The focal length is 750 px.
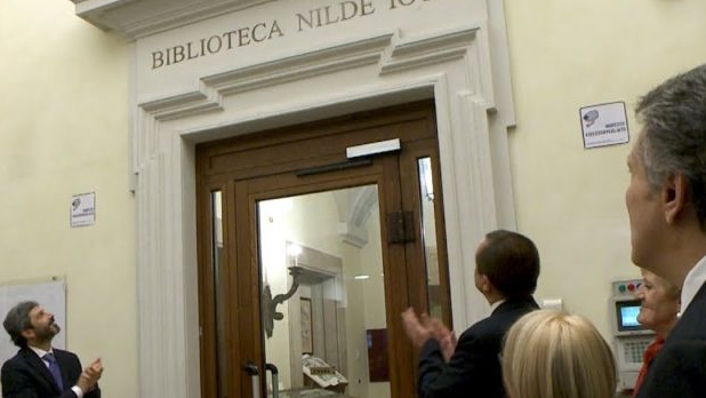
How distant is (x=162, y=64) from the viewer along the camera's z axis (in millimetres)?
4373

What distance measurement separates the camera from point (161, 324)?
4.04 m

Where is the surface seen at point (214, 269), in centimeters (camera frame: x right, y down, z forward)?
(-78, 40, 421)

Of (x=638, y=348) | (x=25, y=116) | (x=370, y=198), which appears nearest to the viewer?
(x=638, y=348)

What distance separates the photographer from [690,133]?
3.17ft

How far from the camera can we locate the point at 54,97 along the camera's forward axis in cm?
468

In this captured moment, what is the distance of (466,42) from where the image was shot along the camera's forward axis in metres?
3.68

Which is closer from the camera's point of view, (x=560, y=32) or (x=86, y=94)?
(x=560, y=32)

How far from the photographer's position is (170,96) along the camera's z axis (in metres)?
4.24

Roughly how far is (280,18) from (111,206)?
147cm

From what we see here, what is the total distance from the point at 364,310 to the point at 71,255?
6.09 feet

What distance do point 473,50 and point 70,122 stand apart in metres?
2.52

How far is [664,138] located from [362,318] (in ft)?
9.71

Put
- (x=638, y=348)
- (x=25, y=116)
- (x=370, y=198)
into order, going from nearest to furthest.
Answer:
1. (x=638, y=348)
2. (x=370, y=198)
3. (x=25, y=116)

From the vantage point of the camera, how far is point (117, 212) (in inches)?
171

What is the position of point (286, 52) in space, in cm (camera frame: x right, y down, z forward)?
(-36, -78, 402)

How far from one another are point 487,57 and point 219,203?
169cm

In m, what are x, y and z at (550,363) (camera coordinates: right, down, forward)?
(0.38, 0.31, 1.46)

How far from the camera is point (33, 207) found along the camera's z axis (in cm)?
460

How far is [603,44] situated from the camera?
3.51 metres

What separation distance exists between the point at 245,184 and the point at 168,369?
1.10 metres

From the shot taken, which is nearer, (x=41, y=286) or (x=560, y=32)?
(x=560, y=32)
